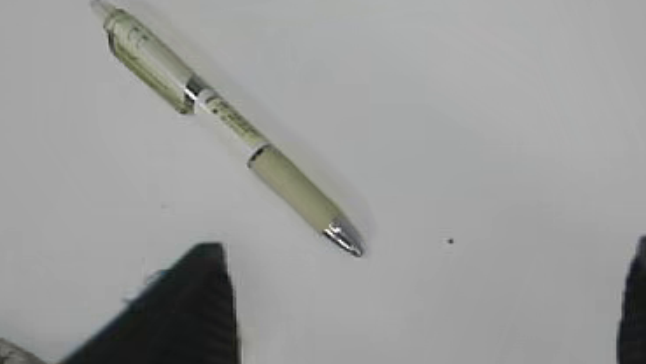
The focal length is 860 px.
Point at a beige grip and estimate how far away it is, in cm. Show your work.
Position in the image: (270, 161)
Opposite edges: (258, 152), (329, 223)
Apparent span = √((329 - 258)² + (223 - 152)²) = 100 px
Actual span ≈ 3.8 cm
Distance = focal length · actual span / apparent span = 860 · 3.8 / 100 = 32.7 cm
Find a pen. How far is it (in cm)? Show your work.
Position in the image: (133, 42)
Opposite edges: (91, 5), (363, 255)
Apparent span = √((363 - 91)² + (255 - 5)²) = 369 px
Actual span ≈ 15.0 cm
Distance = focal length · actual span / apparent span = 860 · 15.0 / 369 = 35.0 cm
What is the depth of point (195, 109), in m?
0.33
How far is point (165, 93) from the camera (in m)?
0.33
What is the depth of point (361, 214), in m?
0.33
